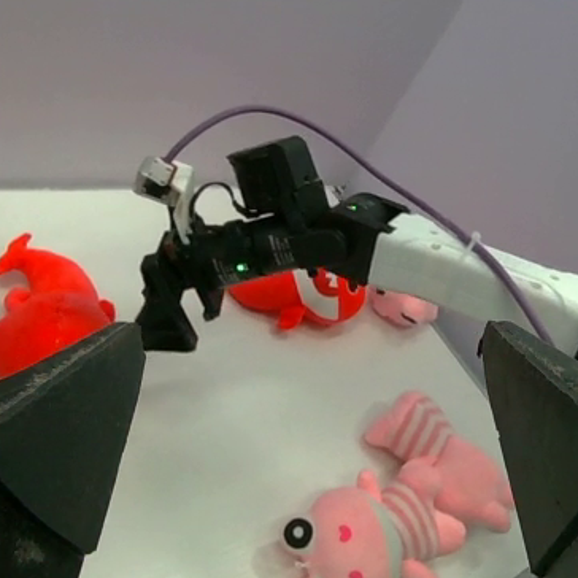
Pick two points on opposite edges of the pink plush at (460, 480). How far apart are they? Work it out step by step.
Actual size ~ 18.8 cm
Opposite edges: (389, 411), (509, 527)
Size in the image = sqrt((509 - 389)**2 + (527 - 411)**2) = 167 px
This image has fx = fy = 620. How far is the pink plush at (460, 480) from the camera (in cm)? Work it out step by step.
Distance from the camera = focal length * actual size / size in the image = 620 * 18.8 / 167 = 69.8 cm
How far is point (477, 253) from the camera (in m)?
0.506
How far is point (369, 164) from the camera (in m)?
1.156
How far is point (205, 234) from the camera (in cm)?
58.0
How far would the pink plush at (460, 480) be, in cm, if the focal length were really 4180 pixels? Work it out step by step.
Distance from the camera = focal length * actual size / size in the image = 4180 * 18.8 / 167 = 470.6 cm
